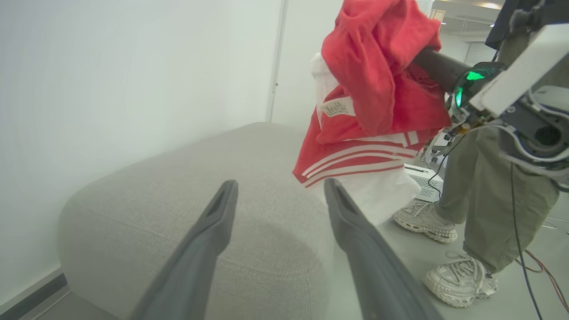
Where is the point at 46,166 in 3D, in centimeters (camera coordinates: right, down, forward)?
(-54.4, -0.6, 46.2)

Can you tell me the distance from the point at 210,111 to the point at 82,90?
50.1 centimetres

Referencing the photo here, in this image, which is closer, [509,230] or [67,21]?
[67,21]

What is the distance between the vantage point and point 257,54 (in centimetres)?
113.7

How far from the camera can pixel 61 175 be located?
499mm

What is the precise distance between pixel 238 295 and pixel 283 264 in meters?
0.079

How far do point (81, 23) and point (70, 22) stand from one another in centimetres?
2.0

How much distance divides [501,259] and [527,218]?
0.157 meters

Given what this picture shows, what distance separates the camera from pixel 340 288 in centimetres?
62.2

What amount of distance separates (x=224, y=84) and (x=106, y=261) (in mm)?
826

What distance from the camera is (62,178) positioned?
50.4 cm

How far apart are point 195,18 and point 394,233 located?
1126mm

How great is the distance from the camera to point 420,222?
0.923 meters

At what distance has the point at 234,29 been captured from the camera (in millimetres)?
905

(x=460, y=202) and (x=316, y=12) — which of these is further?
(x=316, y=12)

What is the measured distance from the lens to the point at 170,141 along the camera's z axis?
812 mm

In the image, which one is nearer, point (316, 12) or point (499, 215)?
point (499, 215)

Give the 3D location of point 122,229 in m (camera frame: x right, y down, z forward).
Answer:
(-0.291, 0.107, 0.375)

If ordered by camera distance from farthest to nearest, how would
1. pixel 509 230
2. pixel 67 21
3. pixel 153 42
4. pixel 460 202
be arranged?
pixel 460 202, pixel 153 42, pixel 509 230, pixel 67 21

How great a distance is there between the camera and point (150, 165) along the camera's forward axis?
0.545m

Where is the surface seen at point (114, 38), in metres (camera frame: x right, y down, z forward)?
(-0.423, -0.325, 0.512)

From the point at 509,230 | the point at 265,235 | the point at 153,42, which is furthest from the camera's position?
the point at 153,42

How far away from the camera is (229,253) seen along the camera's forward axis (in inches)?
12.55
